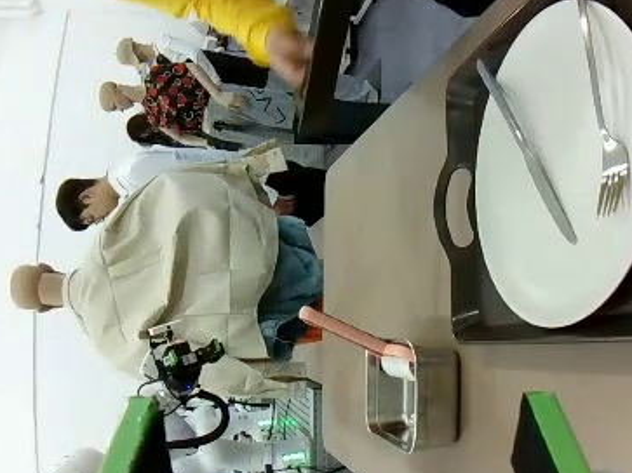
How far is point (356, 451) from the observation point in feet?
3.377

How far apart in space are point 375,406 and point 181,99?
8.581ft

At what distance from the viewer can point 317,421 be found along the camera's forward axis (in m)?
2.041

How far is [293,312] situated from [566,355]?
135.3cm

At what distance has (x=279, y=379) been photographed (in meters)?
1.689

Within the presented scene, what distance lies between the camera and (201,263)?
1.766 metres

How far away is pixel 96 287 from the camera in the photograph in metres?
1.734

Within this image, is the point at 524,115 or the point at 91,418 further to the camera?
the point at 91,418

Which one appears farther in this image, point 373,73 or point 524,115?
point 373,73

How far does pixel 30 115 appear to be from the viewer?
14.929ft

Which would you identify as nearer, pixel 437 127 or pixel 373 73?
pixel 437 127

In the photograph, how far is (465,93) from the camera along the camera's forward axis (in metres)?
0.636

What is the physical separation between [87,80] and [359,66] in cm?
218.4

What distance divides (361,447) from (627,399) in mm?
664

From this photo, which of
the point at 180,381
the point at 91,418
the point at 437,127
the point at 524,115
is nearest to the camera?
the point at 524,115

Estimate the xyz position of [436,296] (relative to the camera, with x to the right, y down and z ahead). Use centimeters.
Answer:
(14.4, 7.2, 74.7)

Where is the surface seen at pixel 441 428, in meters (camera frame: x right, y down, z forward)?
(0.132, 0.205, 0.642)

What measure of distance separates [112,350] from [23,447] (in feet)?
10.471

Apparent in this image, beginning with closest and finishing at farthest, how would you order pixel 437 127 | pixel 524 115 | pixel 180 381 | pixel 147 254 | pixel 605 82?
pixel 605 82, pixel 524 115, pixel 437 127, pixel 180 381, pixel 147 254

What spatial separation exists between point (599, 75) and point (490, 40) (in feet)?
0.554

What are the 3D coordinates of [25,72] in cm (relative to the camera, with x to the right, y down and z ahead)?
(-234.5, -131.3, 459.4)

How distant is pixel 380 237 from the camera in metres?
0.970

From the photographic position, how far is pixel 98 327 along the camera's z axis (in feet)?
5.621
